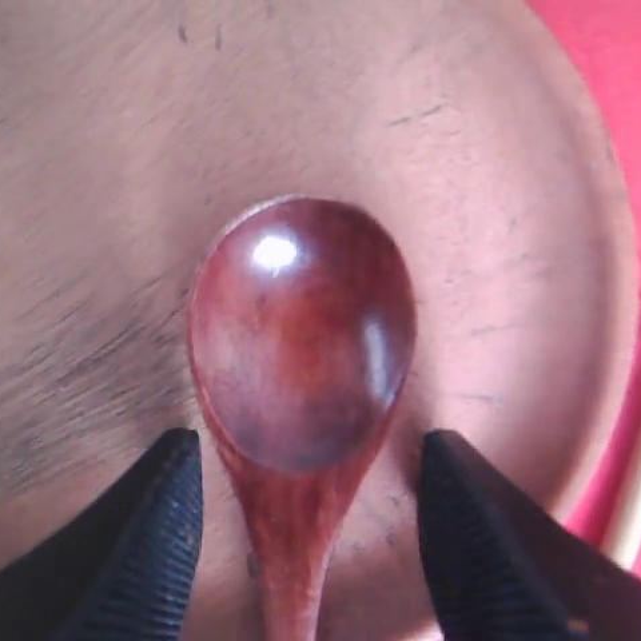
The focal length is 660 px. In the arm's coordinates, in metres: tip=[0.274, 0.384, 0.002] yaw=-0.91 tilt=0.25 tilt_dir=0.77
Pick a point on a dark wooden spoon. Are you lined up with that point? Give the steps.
Dark wooden spoon: at (301, 335)
Going straight down, the gripper lands at: (317, 479)
Gap right in the picture ≈ -0.003 m
Gap up in the picture ≈ 0.027 m
Picture right, in the arm's axes = (cos(yaw), sin(yaw)) = (cos(-0.91), sin(-0.91)) = (0.614, -0.790)
Picture up, in the arm's axes = (-sin(yaw), cos(yaw)) = (0.790, 0.614)
Move = gap right × picture right + gap up × picture up = -0.003 × (0.614, -0.790) + 0.027 × (0.790, 0.614) = (0.019, 0.019) m
Target = tip + move = (0.274, 0.384) + (0.019, 0.019) = (0.293, 0.403) m
Length of the move = √(0.019² + 0.019²) = 0.027 m
Lined up (within 0.02 m)? 0.027 ≥ 0.02, so no
